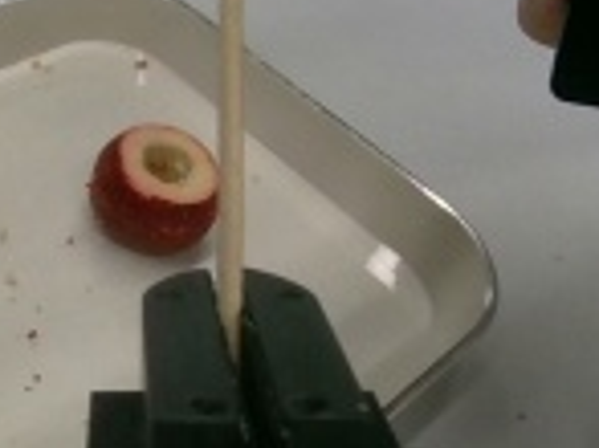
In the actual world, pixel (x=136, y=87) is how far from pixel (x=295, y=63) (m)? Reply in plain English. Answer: Measured in 3D, the distance from pixel (x=136, y=87) to pixel (x=295, y=63) is 0.059 m.
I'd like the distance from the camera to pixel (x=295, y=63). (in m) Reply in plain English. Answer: The camera is separated from pixel (x=295, y=63) by 0.291 m.
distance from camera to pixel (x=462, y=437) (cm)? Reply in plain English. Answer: The camera sees pixel (x=462, y=437) at a depth of 20.7 cm.
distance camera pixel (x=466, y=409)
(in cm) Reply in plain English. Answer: In camera coordinates, pixel (x=466, y=409) has a depth of 21.3 cm.
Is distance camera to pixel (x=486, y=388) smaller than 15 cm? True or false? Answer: False.
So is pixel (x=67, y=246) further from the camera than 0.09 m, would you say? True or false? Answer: True.
